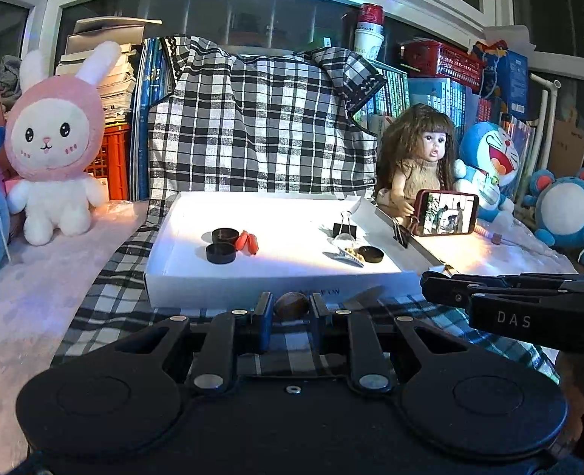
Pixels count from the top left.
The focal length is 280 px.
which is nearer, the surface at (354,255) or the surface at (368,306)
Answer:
The surface at (368,306)
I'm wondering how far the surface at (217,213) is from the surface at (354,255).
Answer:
~21.1 cm
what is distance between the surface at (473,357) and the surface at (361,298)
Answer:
~20.6 cm
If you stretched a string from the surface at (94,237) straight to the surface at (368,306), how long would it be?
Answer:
~36.1 cm
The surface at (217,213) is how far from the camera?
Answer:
~41.3 cm
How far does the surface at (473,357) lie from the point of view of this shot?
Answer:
~6.1 cm
